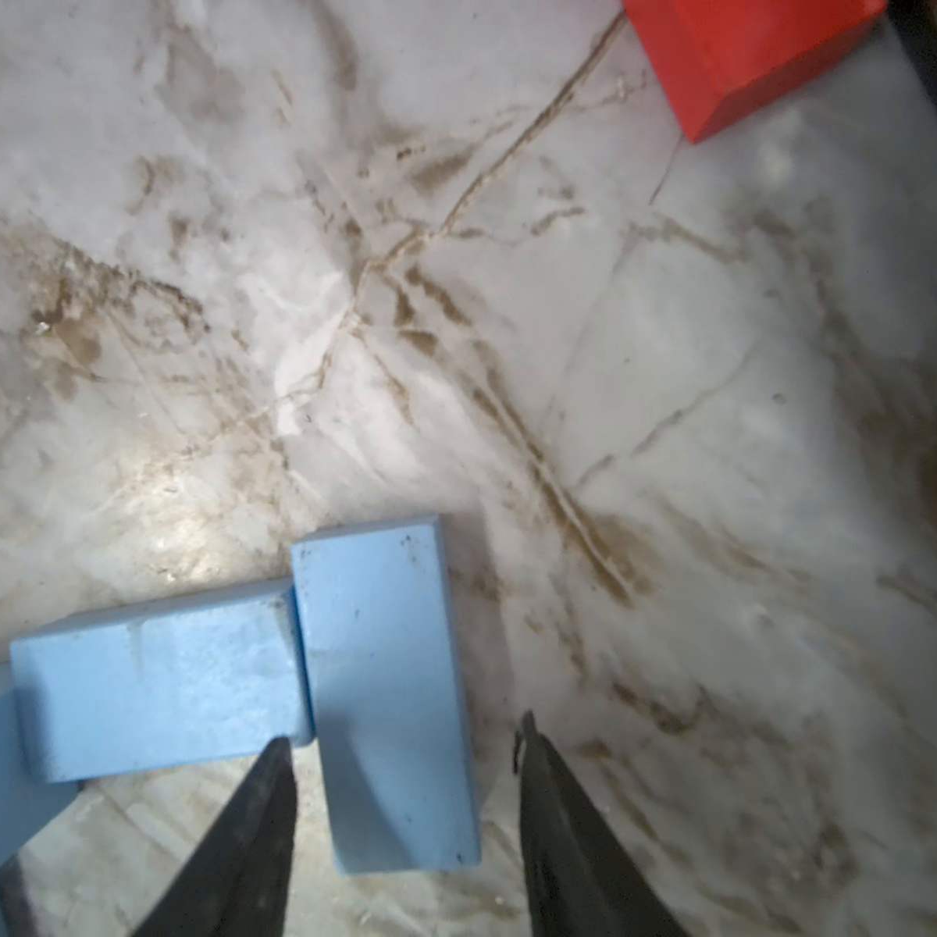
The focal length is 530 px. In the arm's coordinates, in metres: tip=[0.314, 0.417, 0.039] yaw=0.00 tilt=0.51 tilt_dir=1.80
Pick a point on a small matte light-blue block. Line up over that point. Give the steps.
Small matte light-blue block: pixel (375, 633)
Spot straight below the gripper: (414, 758)
Error right in the picture ≈ -0.008 m
Error up in the picture ≈ 0.022 m
Picture right, in the arm's axes = (cos(yaw), sin(yaw)) = (cos(0.00), sin(0.00)) = (1.000, 0.000)
Picture up, in the arm's axes = (-sin(yaw), cos(yaw)) = (0.000, 1.000)
Move = error right × picture right + error up × picture up = -0.008 × (1.000, 0.000) + 0.022 × (0.000, 1.000) = (-0.008, 0.022) m
Goal = tip + move = (0.314, 0.417) + (-0.008, 0.022) = (0.306, 0.439) m
Length of the move = √((-0.008)² + 0.022²) = 0.023 m
Lined up already (within 0.02 m)? 0.023 ≥ 0.02, so no
